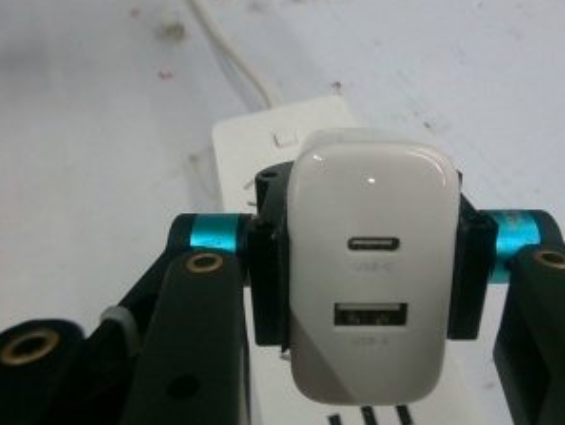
Looking at the spot at pixel [377, 378] and the spot at pixel [177, 162], the one further back is the spot at pixel [177, 162].
The spot at pixel [312, 309] lies at roughly 3.3 inches from the camera.
Of the pair the spot at pixel [421, 284] and the spot at pixel [233, 176], the one farther out is the spot at pixel [233, 176].
